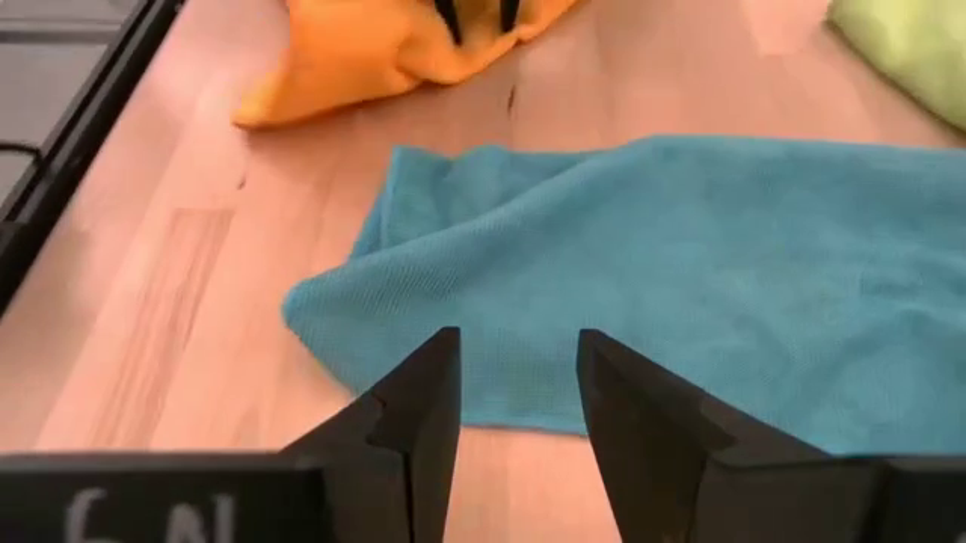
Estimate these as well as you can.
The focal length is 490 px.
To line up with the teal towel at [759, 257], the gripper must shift right.
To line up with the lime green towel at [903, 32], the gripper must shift right.
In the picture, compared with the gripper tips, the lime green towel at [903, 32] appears higher.
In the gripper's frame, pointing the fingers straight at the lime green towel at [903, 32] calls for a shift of 22.5 cm right and 8.6 cm up.
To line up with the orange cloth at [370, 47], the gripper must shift left.
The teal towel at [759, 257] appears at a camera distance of 22.0 cm.
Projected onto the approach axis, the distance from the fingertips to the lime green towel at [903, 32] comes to 20.8 cm.
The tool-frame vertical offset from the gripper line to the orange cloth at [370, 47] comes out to 7.6 cm up.
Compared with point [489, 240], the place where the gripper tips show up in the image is lower.
